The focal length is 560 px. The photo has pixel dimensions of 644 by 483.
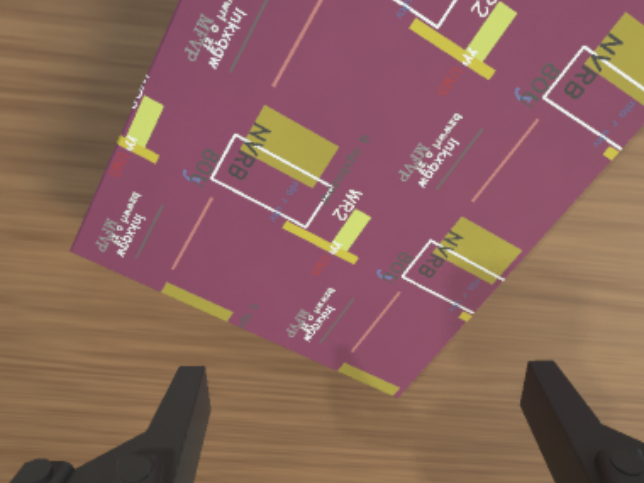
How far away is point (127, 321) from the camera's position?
0.807 ft

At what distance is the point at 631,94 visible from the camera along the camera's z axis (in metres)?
0.175

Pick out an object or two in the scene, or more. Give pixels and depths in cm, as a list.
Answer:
- box [390, 114]: 17.7 cm

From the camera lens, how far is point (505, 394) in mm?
269

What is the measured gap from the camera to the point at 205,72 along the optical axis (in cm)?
17.0

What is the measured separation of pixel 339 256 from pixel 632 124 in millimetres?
105

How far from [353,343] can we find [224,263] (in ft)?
0.200

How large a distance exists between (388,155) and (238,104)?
0.051 meters

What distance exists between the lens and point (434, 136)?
0.594 ft

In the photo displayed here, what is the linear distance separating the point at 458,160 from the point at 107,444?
224mm

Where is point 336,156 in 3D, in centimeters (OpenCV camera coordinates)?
(0.5, -2.8, 18.4)

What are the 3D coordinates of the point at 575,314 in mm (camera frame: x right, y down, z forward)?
(110, 32, 246)

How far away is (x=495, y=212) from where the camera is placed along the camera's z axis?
7.68 inches

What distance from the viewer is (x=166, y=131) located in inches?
7.07

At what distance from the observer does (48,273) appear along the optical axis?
23.3 centimetres
